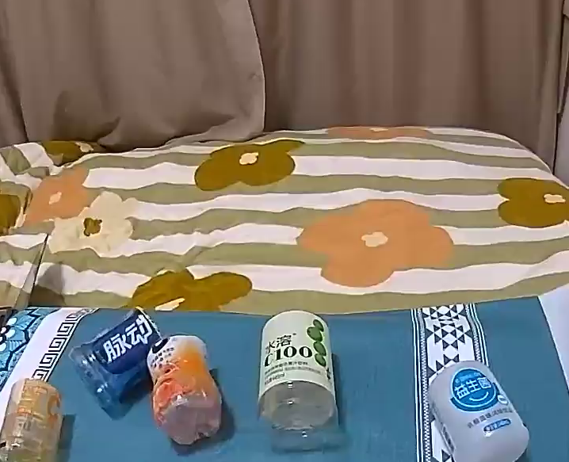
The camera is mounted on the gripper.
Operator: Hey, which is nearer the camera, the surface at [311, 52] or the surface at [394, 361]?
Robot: the surface at [394, 361]
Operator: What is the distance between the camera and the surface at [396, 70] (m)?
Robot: roughly 1.44 m
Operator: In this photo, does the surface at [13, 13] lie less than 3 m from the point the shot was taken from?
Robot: yes
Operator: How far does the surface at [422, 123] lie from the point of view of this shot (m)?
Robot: roughly 1.51 m
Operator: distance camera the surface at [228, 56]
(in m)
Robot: roughly 1.33 m
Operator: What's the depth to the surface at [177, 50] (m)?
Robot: roughly 1.41 m
